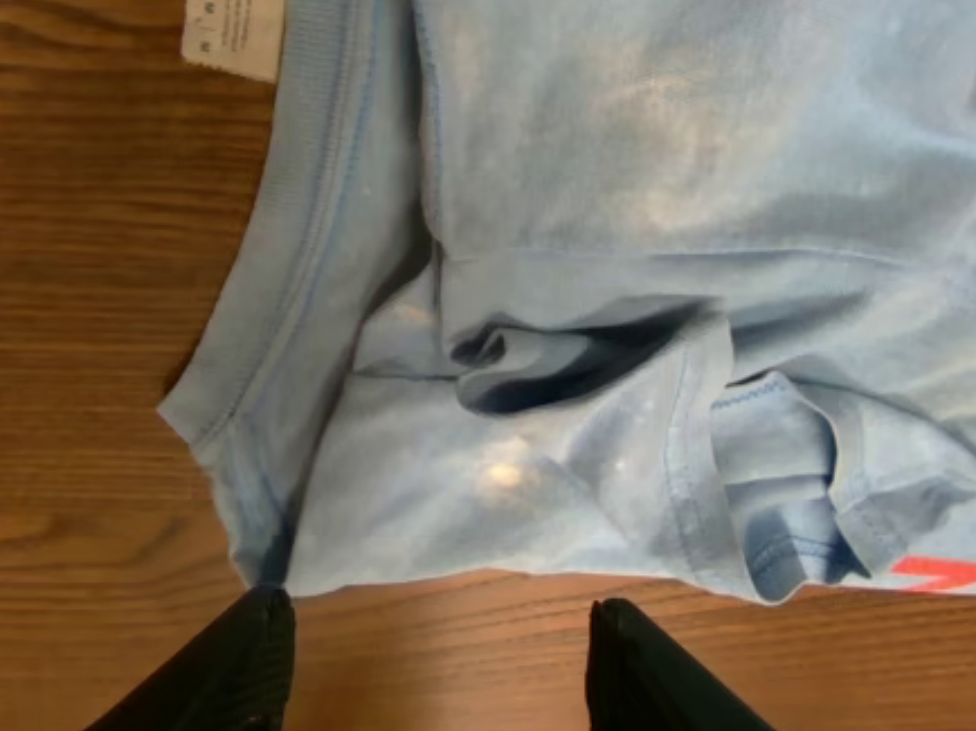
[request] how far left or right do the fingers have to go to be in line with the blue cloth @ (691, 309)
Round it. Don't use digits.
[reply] right: seven centimetres
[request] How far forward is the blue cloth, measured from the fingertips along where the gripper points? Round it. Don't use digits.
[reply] thirteen centimetres
